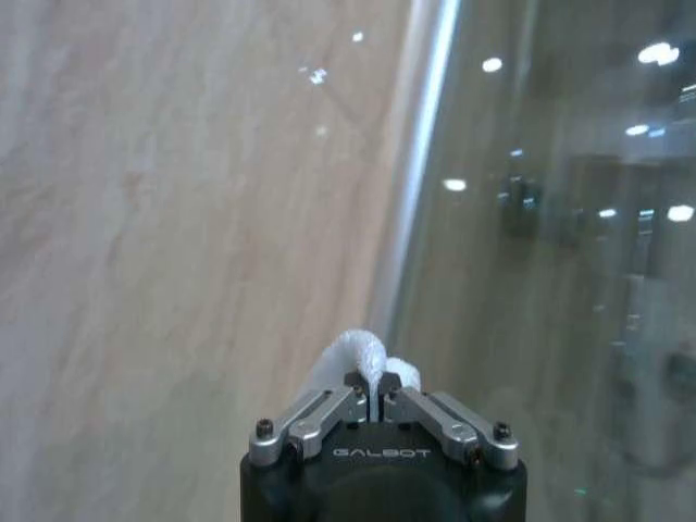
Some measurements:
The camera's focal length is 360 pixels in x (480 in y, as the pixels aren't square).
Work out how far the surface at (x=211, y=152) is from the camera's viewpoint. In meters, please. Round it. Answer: Its depth is about 0.28 meters.
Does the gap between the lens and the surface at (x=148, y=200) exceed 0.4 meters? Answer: No
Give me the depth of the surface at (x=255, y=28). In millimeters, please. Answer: I'd estimate 305 millimeters.
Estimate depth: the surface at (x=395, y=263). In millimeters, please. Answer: 512 millimeters from the camera.
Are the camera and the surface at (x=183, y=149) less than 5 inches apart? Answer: No
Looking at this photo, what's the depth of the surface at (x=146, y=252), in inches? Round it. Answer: The camera is 10 inches from the surface at (x=146, y=252).
